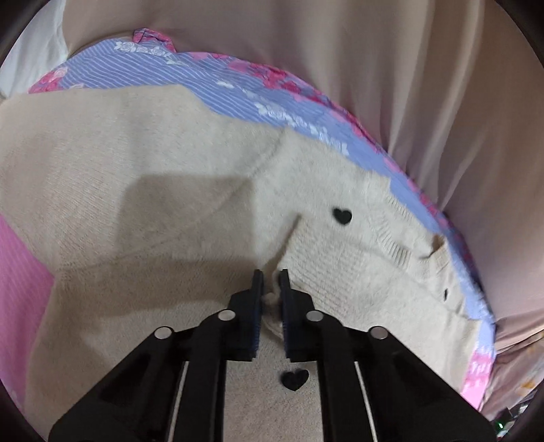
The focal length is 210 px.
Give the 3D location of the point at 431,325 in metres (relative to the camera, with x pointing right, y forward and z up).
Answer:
(0.176, 0.154, -0.112)

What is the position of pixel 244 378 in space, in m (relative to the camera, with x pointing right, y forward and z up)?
(-0.014, 0.094, -0.089)

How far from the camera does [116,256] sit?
8.9 centimetres

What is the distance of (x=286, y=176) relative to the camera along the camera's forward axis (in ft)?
0.50

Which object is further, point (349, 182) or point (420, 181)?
point (420, 181)

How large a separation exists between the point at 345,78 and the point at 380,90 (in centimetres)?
5.4

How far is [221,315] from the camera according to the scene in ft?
0.25

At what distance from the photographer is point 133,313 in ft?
0.27

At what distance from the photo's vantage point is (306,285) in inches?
5.00

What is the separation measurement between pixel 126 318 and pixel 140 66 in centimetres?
21.7

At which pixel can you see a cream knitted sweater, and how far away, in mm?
(153, 203), 109 mm

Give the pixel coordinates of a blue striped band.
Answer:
(153, 74)

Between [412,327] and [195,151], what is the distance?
24.1 cm

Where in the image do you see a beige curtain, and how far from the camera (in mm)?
[374,68], 199 mm

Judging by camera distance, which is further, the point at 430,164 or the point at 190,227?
the point at 430,164

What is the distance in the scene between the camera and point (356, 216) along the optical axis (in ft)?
0.54

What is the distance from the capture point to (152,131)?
122mm

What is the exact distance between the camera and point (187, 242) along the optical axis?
111 mm

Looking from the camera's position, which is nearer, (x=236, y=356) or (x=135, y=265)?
(x=236, y=356)

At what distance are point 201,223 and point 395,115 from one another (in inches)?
12.15
